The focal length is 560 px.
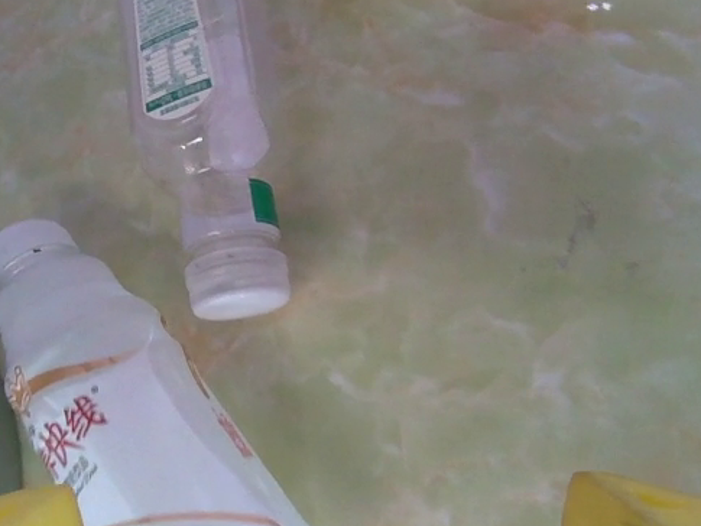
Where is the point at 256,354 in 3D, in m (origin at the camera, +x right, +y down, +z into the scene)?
(-0.042, 0.041, 0.245)

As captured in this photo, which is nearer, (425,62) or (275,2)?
(425,62)

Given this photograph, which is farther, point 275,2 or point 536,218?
point 275,2

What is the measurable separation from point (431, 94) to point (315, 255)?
8.7 cm

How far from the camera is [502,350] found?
8.72 inches

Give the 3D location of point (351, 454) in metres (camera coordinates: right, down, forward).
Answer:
(0.000, 0.078, 0.226)

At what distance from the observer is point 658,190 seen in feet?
0.727

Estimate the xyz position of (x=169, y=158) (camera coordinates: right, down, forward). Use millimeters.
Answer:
(-71, -41, 219)

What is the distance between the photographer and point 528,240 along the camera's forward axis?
0.229 m

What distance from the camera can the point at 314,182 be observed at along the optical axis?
0.257 meters

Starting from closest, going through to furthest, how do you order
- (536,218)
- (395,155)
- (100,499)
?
(100,499), (536,218), (395,155)

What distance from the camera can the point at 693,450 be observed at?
199mm

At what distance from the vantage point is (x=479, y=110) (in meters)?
0.246

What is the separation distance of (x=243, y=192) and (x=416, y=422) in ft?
0.371

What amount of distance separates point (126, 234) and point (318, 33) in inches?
5.38

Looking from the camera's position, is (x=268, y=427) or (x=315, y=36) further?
(x=315, y=36)

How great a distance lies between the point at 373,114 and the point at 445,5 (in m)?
0.060

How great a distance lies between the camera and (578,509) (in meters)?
0.090

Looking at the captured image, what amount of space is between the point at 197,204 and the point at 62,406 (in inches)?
3.49

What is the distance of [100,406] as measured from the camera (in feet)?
0.611

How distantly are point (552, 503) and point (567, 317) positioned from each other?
69 millimetres

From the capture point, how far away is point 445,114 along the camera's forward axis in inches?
9.82

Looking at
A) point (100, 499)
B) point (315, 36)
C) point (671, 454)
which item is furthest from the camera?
point (315, 36)
